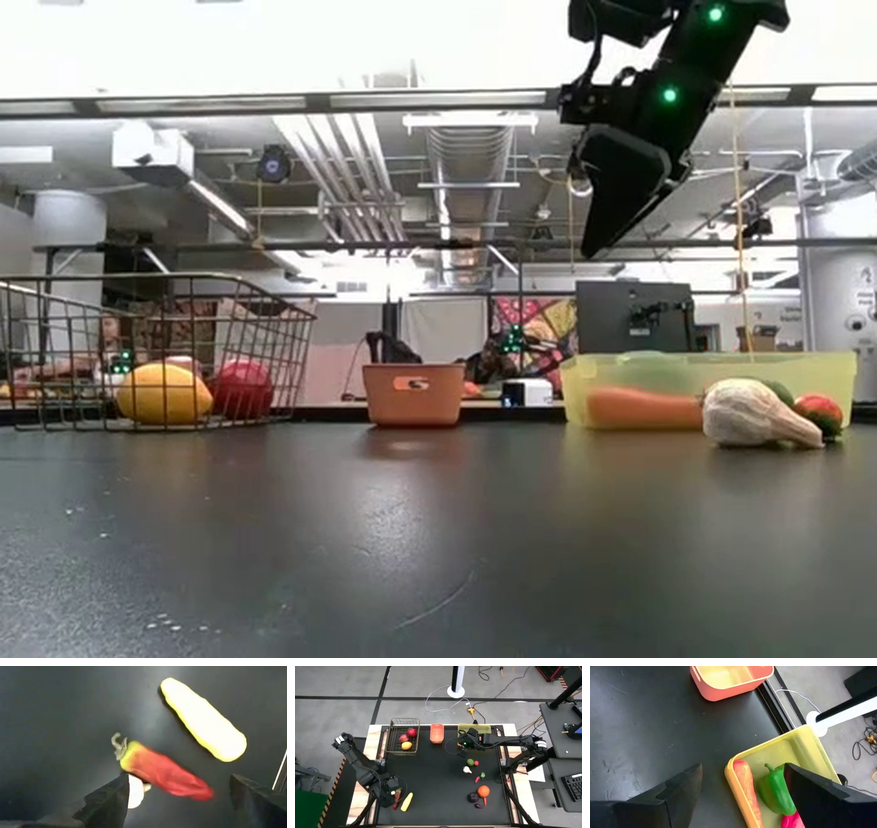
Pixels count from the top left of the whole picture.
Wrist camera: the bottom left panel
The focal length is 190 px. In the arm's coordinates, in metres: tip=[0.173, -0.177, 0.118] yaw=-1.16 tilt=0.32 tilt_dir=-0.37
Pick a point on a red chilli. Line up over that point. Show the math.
Red chilli: at (165, 773)
Spot straight below the gripper: (153, 756)
Error right in the picture ≈ 0.012 m
Error up in the picture ≈ -0.020 m
Picture right, in the arm's axes = (cos(yaw), sin(yaw)) = (cos(-1.16), sin(-1.16)) = (0.399, -0.917)
Picture up, in the arm's axes = (-sin(yaw), cos(yaw)) = (0.917, 0.399)
Move = error right × picture right + error up × picture up = 0.012 × (0.399, -0.917) + (-0.020) × (0.917, 0.399) = (-0.014, -0.019) m
Goal = tip + move = (0.173, -0.177) + (-0.014, -0.019) = (0.159, -0.196) m
Length of the move = √((-0.014)² + (-0.019)²) = 0.024 m
Lined up to begin with (within 0.02 m)? 0.024 ≥ 0.02, so no
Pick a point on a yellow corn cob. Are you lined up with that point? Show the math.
Yellow corn cob: at (203, 719)
Spot straight below the gripper: (153, 756)
Error right in the picture ≈ 0.057 m
Error up in the picture ≈ 0.039 m
Picture right, in the arm's axes = (cos(yaw), sin(yaw)) = (cos(-1.16), sin(-1.16)) = (0.399, -0.917)
Picture up, in the arm's axes = (-sin(yaw), cos(yaw)) = (0.917, 0.399)
Move = error right × picture right + error up × picture up = 0.057 × (0.399, -0.917) + 0.039 × (0.917, 0.399) = (0.059, -0.037) m
Goal = tip + move = (0.173, -0.177) + (0.059, -0.037) = (0.232, -0.214) m
Length of the move = √(0.059² + (-0.037)²) = 0.070 m
Lined up (within 0.02 m)? 0.070 ≥ 0.02, so no
